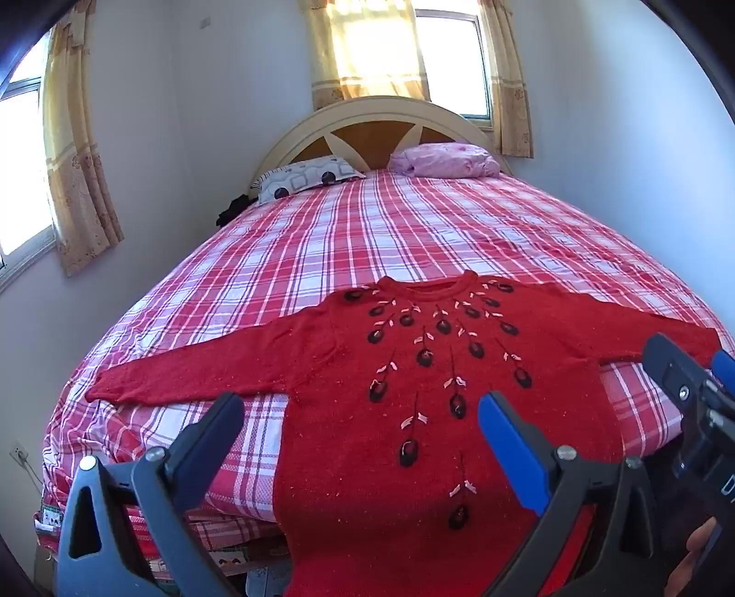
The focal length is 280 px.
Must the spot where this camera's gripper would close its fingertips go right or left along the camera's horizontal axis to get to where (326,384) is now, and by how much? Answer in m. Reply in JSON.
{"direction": "left", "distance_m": 0.037}

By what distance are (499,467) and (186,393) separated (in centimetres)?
38.2

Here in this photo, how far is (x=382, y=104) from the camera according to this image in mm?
1491

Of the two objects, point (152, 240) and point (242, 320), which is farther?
point (152, 240)

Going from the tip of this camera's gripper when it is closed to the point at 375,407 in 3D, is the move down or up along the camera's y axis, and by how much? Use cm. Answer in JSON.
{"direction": "down", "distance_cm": 6.2}

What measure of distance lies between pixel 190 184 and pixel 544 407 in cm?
239.9

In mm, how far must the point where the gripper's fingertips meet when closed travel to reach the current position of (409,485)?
148

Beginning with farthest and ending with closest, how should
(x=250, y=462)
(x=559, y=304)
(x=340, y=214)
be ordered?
(x=340, y=214) → (x=559, y=304) → (x=250, y=462)

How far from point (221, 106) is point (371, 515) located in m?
2.390

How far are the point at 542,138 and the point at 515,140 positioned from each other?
0.931 feet

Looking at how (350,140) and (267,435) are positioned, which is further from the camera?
(350,140)

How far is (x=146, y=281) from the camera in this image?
1348mm

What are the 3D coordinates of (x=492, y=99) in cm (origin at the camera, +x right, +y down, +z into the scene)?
(92.7, -149.4, 137.3)

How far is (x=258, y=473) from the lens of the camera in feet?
0.778

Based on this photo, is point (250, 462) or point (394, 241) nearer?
point (250, 462)

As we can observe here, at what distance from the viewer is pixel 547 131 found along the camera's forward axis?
1429mm

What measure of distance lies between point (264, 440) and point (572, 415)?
329mm

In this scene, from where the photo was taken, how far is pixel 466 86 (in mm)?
1442

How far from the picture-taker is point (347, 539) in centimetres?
19.1

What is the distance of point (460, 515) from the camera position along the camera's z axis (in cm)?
18.7

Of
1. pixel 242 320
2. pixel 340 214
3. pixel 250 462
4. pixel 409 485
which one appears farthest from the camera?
pixel 340 214

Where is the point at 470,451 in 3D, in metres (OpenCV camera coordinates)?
(0.103, 0.127, 0.225)

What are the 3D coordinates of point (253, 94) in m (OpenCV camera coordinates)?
(-0.763, -1.581, 1.471)

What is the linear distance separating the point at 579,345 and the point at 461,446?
0.695 ft

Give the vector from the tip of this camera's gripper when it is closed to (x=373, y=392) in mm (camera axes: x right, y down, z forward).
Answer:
(16, 50, 167)

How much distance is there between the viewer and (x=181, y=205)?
1.651m

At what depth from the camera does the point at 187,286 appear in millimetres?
619
